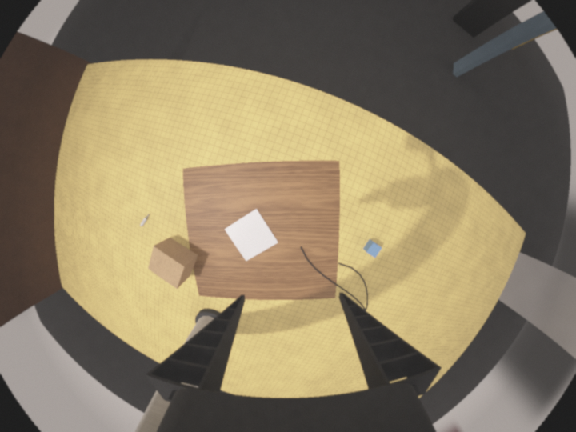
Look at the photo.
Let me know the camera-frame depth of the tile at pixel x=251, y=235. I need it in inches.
16.7 inches.
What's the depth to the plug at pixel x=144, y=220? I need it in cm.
41.9 centimeters.
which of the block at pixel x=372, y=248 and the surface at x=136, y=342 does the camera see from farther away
The surface at x=136, y=342.
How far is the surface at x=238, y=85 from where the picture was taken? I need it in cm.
37.0 centimeters.
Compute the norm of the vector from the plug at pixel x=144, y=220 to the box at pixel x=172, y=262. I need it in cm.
15.2 centimeters.
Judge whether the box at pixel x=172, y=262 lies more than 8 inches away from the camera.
Yes.
